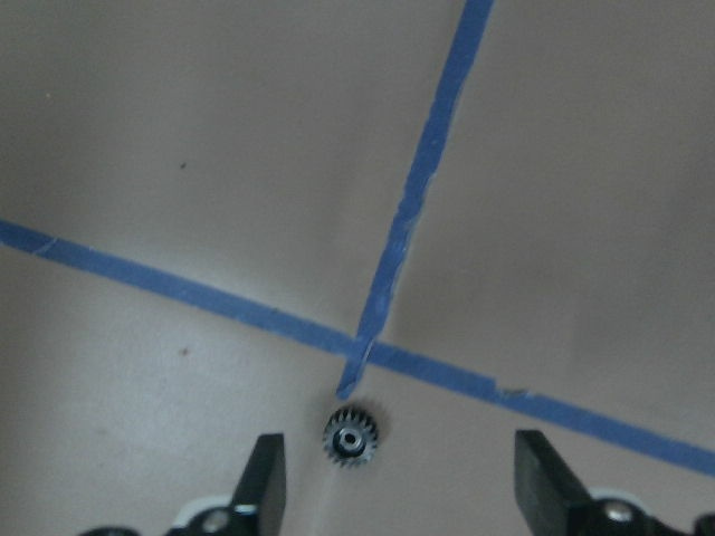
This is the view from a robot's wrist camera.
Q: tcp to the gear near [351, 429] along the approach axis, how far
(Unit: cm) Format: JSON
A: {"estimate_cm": 5.7}
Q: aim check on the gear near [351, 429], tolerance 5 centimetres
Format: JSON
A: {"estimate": true}
